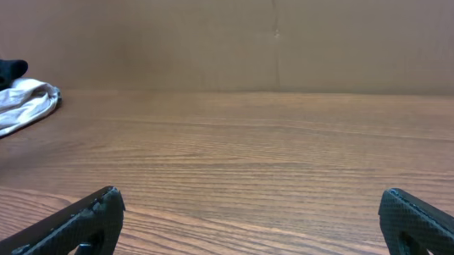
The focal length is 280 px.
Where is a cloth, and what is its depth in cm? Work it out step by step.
Location: (19, 105)
Endpoints: (8, 88), (25, 124)
Apparent size = sqrt((25 - 8)**2 + (124 - 88)**2) = 40 px
Physical size ~ 8.6 cm
Distance = focal length * physical size / apparent size = 280 * 8.6 / 40 = 60.2 cm
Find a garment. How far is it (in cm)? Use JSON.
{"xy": [2, 71], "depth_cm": 59.6}
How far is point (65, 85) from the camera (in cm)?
80.0
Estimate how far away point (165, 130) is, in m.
0.530
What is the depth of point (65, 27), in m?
0.697
